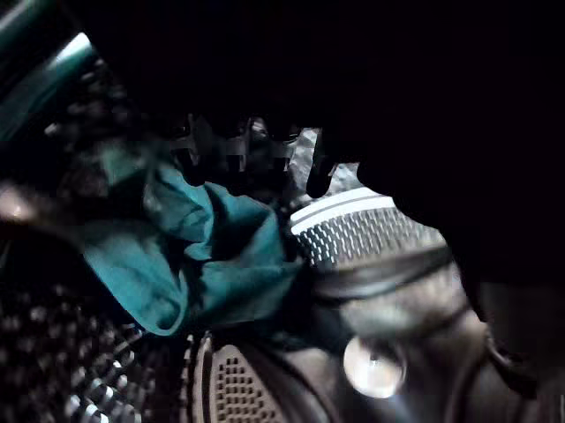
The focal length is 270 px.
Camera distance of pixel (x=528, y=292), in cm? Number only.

6.9

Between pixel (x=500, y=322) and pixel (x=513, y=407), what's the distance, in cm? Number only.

18.2

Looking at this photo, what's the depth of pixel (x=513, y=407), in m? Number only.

0.194

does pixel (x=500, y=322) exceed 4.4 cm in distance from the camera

Yes

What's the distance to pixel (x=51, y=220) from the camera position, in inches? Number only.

6.9

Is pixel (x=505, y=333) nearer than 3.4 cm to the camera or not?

No

